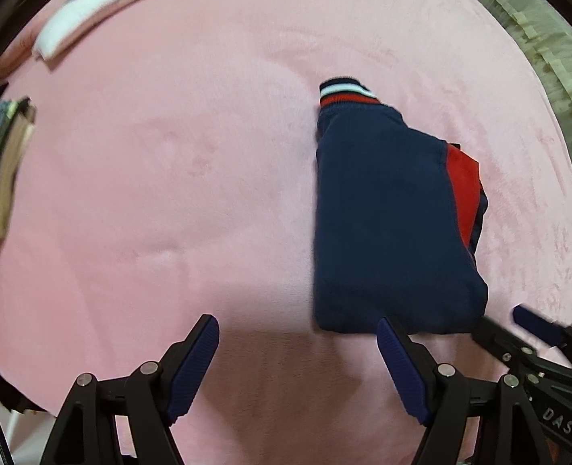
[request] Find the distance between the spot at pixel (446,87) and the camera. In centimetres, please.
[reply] 24.5 centimetres.
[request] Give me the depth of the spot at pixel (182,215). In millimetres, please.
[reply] 203 millimetres.
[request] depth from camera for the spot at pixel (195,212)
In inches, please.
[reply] 8.0 inches.
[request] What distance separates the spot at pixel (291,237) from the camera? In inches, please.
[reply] 7.8 inches.
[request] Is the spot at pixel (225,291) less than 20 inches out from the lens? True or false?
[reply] True.
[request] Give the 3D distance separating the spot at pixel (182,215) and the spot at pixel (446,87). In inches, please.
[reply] 14.2 inches.
